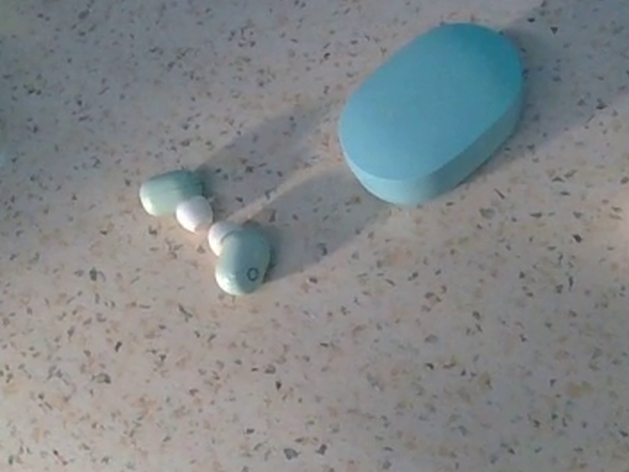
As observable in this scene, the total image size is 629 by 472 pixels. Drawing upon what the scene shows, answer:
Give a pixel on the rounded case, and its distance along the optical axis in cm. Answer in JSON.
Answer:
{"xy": [431, 111], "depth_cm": 20.8}

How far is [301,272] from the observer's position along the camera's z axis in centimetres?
22.8

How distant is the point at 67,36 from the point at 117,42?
0.083 ft

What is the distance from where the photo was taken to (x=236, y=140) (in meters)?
0.253

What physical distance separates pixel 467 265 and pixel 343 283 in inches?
1.52

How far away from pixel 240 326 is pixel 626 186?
0.414 ft

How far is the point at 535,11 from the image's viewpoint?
0.786ft

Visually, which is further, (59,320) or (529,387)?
(59,320)

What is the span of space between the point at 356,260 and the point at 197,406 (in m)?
0.069

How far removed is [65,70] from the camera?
0.289 meters

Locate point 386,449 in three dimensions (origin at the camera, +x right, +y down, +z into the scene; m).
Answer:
(0.021, 0.062, 0.201)

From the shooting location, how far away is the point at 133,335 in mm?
236

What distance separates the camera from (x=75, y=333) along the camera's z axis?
24.3cm

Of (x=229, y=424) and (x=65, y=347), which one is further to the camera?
(x=65, y=347)

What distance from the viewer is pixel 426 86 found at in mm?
211

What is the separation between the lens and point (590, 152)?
8.53 inches

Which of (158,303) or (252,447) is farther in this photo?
(158,303)

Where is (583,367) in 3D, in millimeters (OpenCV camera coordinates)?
(75, 37, 194)

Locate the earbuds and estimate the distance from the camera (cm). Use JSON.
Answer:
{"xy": [208, 222], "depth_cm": 23.9}
